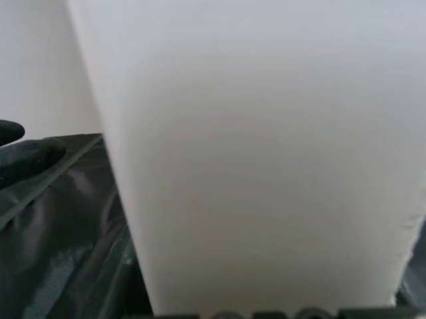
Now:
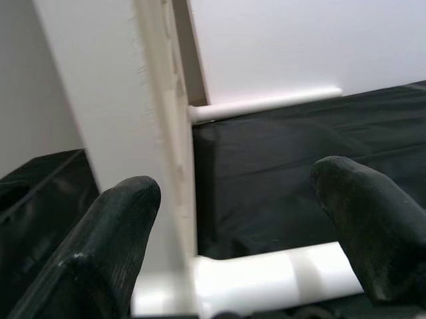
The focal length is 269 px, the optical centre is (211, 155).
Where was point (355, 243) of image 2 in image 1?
on the gripper
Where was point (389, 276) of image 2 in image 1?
on the gripper
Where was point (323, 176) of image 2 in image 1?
on the gripper
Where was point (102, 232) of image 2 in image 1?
on the gripper
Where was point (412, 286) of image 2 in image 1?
on the gripper
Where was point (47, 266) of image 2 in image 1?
on the gripper
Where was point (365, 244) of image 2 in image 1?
on the gripper
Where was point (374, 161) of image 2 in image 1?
out of view
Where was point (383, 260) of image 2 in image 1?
on the gripper
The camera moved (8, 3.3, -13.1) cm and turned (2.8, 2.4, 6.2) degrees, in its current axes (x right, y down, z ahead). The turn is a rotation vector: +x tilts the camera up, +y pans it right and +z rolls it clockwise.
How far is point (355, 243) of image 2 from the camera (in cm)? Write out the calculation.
Match in image 1: it moves with the camera, so can't triangulate
Estimated depth ≈ 7.5 cm
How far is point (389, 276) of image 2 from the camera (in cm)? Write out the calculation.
Match in image 1: it moves with the camera, so can't triangulate
Estimated depth ≈ 6.4 cm
